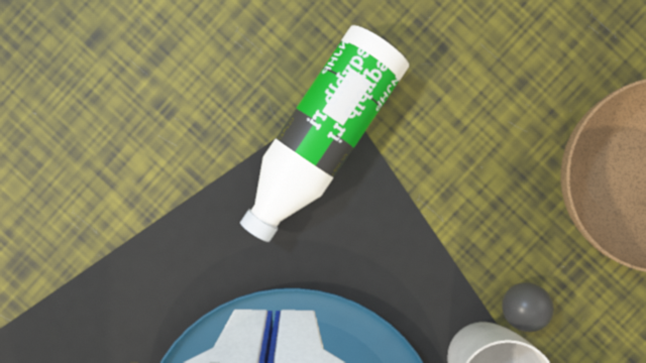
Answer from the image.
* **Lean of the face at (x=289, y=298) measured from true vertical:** 67°
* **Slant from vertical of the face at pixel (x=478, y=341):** 2°
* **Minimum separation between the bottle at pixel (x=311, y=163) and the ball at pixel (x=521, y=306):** 18.4 cm
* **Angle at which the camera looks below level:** 87°
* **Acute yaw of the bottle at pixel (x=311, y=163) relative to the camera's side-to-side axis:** 56°
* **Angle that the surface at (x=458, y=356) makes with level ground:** 87°
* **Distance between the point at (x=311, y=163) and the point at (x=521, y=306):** 21.5 cm
